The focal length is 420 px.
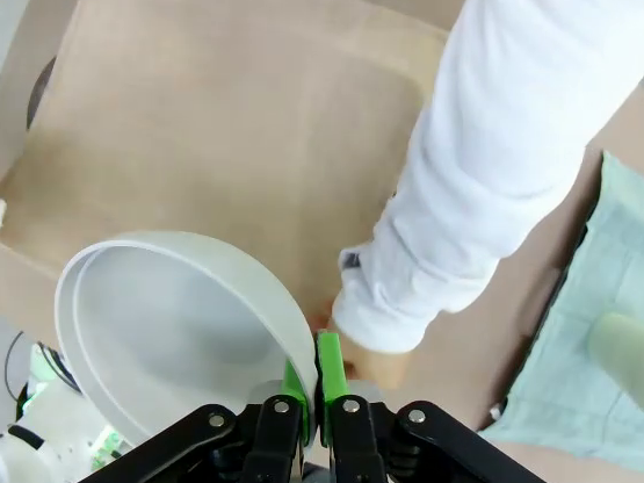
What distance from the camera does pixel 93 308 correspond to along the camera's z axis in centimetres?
14.8

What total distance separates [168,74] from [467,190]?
33.6cm

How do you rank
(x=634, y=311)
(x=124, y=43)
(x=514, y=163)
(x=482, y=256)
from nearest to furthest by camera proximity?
1. (x=514, y=163)
2. (x=482, y=256)
3. (x=124, y=43)
4. (x=634, y=311)

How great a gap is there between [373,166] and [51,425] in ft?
1.850

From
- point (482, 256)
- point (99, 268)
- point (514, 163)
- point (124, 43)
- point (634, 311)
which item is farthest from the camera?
point (634, 311)

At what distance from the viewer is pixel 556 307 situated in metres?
0.422

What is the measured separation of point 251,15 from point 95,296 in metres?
0.359

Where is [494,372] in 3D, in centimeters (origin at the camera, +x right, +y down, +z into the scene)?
(20.5, 15.3, 45.2)

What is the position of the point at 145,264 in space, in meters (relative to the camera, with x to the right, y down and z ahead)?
(-0.065, 0.008, 0.146)

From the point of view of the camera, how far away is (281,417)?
100mm

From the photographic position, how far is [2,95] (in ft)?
1.336

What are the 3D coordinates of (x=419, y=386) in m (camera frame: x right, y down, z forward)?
(0.112, 0.165, 0.455)

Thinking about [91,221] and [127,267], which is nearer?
[127,267]

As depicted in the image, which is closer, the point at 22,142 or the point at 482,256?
the point at 482,256

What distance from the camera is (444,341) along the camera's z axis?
0.447m

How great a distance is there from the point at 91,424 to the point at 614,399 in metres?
0.772

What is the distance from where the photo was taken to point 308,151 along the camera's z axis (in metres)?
0.413

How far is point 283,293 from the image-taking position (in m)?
0.131

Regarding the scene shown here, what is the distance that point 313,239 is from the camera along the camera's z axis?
1.392 feet

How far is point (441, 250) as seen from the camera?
0.247 metres

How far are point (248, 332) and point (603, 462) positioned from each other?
2.094 feet

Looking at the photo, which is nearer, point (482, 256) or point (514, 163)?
point (514, 163)

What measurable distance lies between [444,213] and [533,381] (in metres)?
0.329
